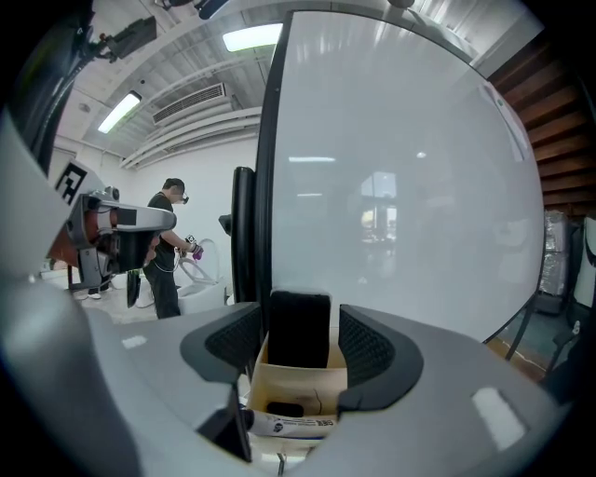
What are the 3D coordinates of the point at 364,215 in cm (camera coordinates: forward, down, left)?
(13.3, -2.1, -6.6)

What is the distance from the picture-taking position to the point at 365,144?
129 mm

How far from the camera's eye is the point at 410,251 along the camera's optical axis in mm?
132

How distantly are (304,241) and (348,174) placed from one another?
0.08m

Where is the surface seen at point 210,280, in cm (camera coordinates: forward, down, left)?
(161.1, 57.8, 115.4)

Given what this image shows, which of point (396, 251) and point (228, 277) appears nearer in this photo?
point (396, 251)

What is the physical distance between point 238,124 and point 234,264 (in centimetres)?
227.2

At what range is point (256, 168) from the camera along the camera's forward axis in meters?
0.14

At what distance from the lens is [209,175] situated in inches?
78.31

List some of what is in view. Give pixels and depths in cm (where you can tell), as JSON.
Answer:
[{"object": "cardboard box", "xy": [296, 383]}, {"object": "black frame post", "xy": [263, 169], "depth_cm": 13.4}, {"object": "marker pen", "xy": [291, 426]}, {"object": "whiteboard", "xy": [400, 187], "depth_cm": 13.0}]

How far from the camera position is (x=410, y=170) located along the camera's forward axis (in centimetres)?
12.8

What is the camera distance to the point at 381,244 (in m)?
0.13

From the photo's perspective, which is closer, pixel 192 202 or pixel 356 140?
pixel 356 140

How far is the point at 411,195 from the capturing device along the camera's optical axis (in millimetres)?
129

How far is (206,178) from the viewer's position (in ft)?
6.54

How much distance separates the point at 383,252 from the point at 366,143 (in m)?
0.12

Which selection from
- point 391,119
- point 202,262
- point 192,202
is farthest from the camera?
point 192,202

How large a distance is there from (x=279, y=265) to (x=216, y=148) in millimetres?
2758
